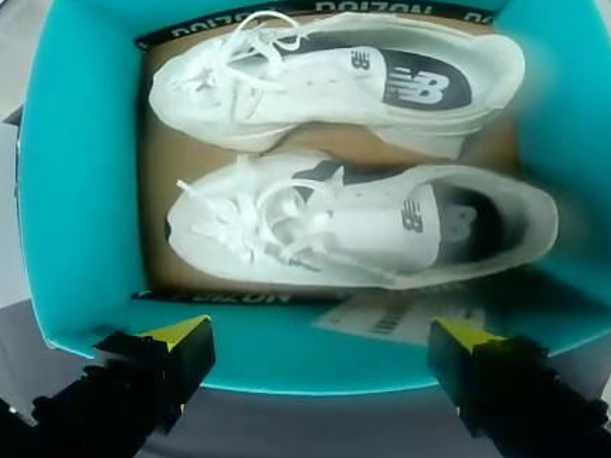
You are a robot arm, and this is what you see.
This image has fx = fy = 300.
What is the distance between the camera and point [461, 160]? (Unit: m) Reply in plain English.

The range from the camera to point [461, 160] is 0.245 metres.

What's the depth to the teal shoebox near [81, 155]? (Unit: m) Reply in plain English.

Seen from the camera, the teal shoebox near [81, 155] lies at a depth of 0.194 metres.

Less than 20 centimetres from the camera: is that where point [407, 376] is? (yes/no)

Yes.

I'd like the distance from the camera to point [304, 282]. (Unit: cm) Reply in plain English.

Seen from the camera, point [304, 282] lies at a depth of 19.6 centimetres.

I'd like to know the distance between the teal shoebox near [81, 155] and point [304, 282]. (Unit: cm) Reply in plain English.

Between the teal shoebox near [81, 155] and point [304, 282], the distance is 21.0 centimetres.

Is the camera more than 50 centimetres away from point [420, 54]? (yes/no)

No.

